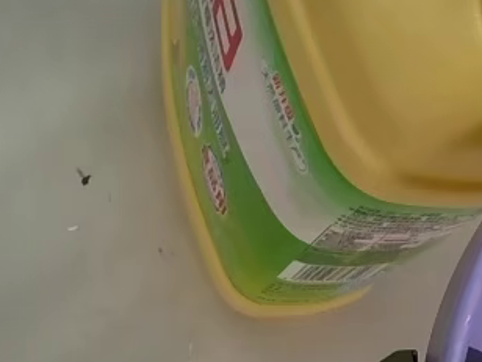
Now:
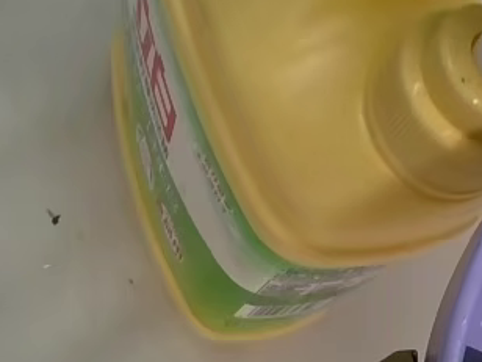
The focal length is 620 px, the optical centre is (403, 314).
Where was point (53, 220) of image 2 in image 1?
[83, 180]
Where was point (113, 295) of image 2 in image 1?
[140, 264]
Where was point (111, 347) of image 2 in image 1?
[135, 319]
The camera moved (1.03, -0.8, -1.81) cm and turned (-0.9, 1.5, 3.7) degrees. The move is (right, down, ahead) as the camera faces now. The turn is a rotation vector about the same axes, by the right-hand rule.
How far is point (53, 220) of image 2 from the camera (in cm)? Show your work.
In image 1: (83, 180)
Lens distortion: small
Corrected for the turn = (83, 180) rotated by (0.9, -1.5, -3.7) degrees = (53, 190)
Shift in y = 190 - 220 = -30 px
Pixels from centre = 190 - 314 = -124 px
Depth = (focal length * move down - pixels from centre * move ahead) / shift = (620 * (-0.8) - (-124) * (-1.81)) / (-30) = (-496 - 224.44) / (-30) = -720.44 / (-30) = 24.0 cm
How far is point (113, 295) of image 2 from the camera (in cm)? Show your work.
In image 1: (140, 264)
Lens distortion: small
Corrected for the turn = (140, 264) rotated by (0.9, -1.5, -3.7) degrees = (117, 271)
Shift in y = 271 - 295 = -24 px
Pixels from centre = 271 - 314 = -43 px
Depth = (focal length * move down - pixels from centre * move ahead) / shift = (620 * (-0.8) - (-43) * (-1.81)) / (-24) = (-496 - 77.83) / (-24) = -573.83 / (-24) = 23.9 cm
